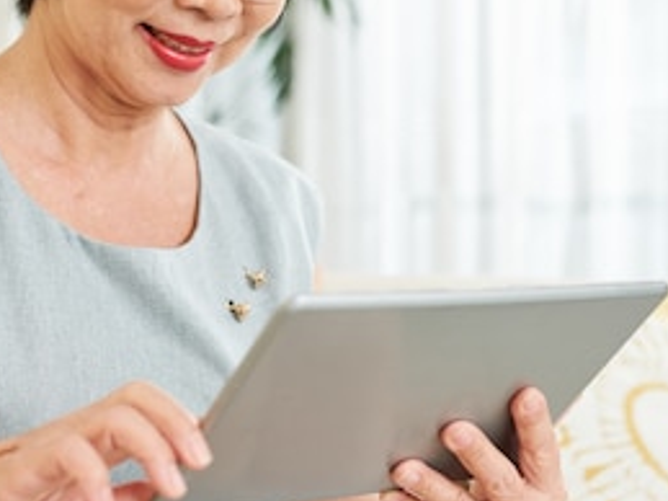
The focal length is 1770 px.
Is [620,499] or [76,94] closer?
[76,94]

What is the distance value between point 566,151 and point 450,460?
290cm

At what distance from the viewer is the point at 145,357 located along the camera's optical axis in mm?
1250

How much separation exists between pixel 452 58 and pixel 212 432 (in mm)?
3214

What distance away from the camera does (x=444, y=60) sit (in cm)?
409

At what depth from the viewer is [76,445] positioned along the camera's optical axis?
89 centimetres

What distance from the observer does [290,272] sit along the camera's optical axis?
1398 millimetres

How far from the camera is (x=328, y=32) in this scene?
167 inches

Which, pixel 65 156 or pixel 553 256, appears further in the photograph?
pixel 553 256

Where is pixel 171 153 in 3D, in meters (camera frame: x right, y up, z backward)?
(-0.13, 0.08, -1.41)

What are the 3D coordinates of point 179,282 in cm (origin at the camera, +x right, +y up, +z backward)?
(-11, -2, -129)

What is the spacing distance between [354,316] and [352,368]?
0.06 m

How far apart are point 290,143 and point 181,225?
2.97 meters

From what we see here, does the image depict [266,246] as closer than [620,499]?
Yes

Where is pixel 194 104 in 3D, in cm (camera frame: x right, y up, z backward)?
(-34, 36, -437)

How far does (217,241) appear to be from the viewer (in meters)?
1.36

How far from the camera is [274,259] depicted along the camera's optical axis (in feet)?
4.57

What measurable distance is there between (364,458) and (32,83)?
41cm

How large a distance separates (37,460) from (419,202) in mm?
3282

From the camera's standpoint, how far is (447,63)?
409 cm

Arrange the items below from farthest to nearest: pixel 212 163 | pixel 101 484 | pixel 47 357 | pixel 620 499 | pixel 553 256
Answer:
pixel 553 256 → pixel 620 499 → pixel 212 163 → pixel 47 357 → pixel 101 484

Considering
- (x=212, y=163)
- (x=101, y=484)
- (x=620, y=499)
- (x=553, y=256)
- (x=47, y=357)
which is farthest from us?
(x=553, y=256)

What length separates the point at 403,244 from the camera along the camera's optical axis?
164 inches
